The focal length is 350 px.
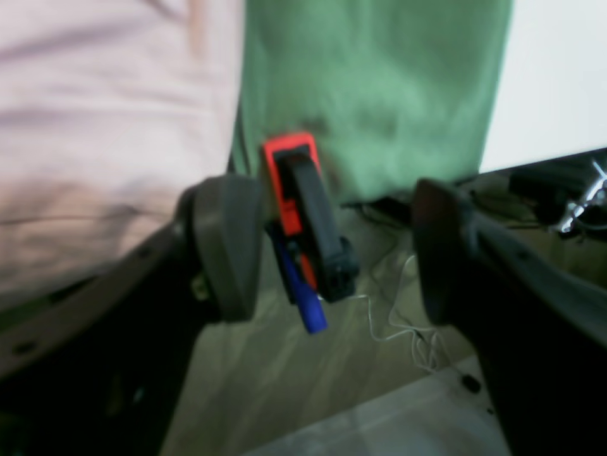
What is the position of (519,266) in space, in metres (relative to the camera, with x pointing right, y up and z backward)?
(0.044, -0.008, -0.066)

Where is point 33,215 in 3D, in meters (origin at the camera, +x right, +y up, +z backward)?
(-0.121, 0.006, -0.167)

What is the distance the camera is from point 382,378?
140.9cm

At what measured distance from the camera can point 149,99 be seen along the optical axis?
16.8 cm

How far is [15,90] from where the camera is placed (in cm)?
15.2

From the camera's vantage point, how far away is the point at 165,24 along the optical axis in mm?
160

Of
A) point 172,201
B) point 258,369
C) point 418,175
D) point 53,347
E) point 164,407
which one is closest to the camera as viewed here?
point 53,347

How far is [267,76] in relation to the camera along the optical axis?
179 mm

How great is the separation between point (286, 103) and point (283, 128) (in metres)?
0.013

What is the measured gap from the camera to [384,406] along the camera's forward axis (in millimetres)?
1410

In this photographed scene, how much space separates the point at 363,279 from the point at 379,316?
0.193 m

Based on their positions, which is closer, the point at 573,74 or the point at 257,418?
the point at 573,74

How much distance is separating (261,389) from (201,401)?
194mm

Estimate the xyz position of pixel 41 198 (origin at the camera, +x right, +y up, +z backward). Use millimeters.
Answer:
(-116, 13, -166)

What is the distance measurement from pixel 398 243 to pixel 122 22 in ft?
3.805

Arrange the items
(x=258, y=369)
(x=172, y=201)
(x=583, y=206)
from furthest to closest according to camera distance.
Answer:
(x=258, y=369)
(x=583, y=206)
(x=172, y=201)

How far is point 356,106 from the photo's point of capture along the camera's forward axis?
0.198 meters

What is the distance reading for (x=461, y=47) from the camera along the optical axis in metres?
0.203

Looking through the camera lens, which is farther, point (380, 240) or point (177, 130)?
point (380, 240)

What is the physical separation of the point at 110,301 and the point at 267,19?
156 mm

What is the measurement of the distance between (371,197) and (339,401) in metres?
1.350

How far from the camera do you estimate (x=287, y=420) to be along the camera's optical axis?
1295 mm

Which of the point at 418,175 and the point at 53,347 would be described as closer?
the point at 53,347
